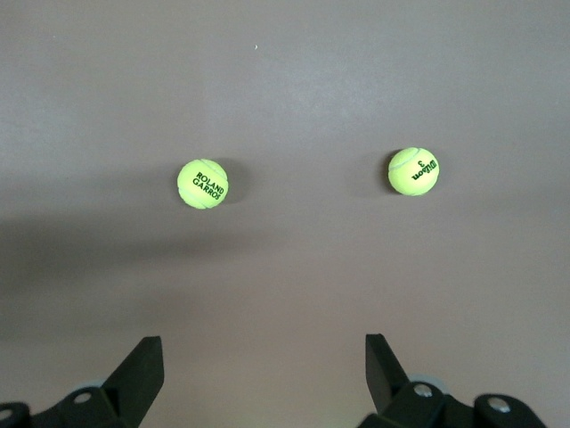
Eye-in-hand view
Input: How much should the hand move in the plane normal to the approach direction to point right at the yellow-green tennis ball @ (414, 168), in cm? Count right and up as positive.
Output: (18.5, 8.7)
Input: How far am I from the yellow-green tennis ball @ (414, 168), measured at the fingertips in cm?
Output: 37.1
